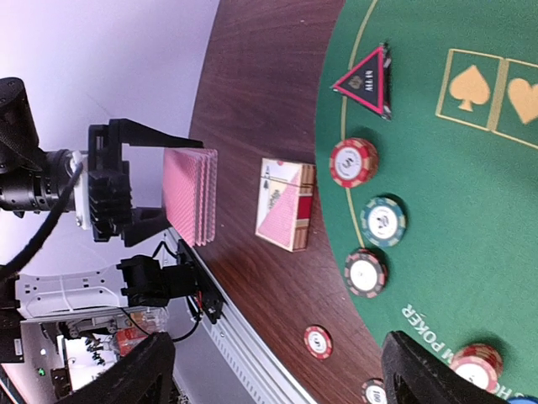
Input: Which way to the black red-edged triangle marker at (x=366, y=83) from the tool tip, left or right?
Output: right
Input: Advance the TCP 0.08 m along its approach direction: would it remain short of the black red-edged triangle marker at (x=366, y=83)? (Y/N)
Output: Y
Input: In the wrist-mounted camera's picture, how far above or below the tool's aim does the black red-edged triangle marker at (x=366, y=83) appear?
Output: 0.089 m up
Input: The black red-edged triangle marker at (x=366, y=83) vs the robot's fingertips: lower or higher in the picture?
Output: higher
